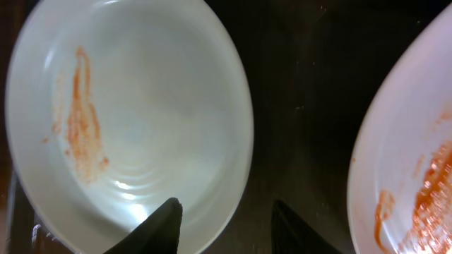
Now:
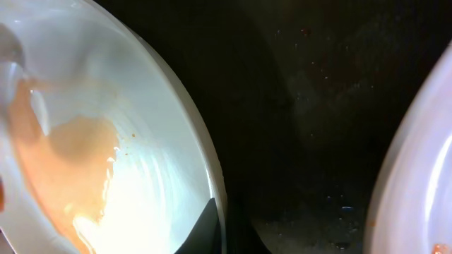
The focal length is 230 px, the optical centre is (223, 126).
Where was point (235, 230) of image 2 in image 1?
on the gripper
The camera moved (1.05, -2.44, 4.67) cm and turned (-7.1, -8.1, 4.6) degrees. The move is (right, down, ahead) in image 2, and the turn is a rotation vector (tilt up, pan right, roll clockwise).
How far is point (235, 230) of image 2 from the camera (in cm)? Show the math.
Same point in image 1: it moves with the camera, so can't triangulate
Depth ≈ 6.7 cm
